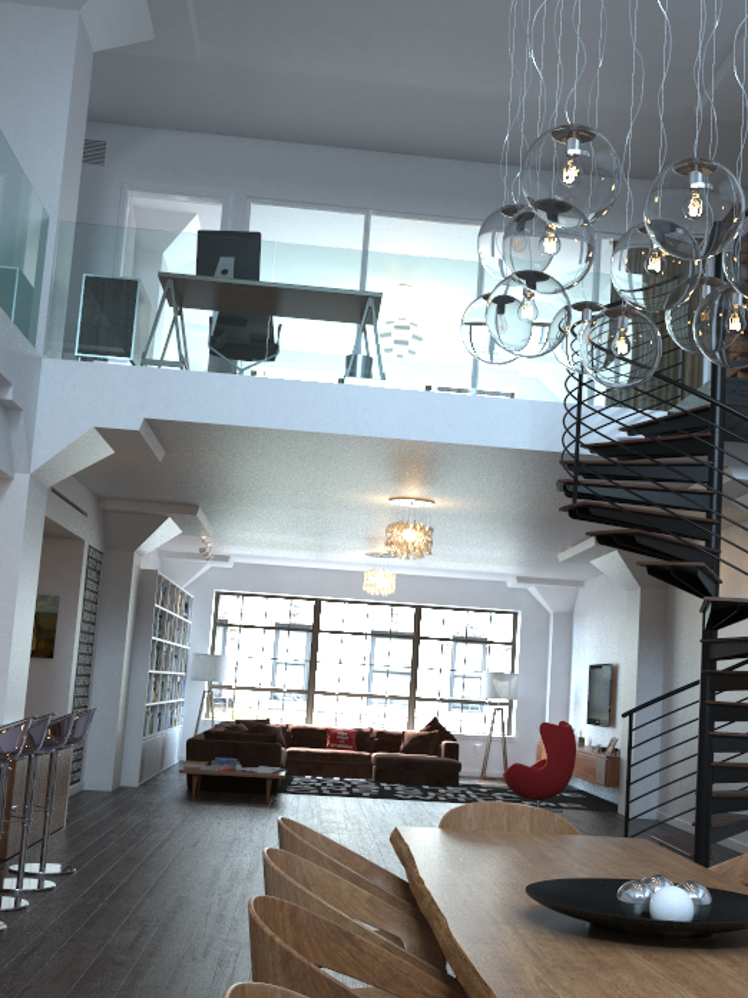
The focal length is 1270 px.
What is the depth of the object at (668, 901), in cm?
285.6
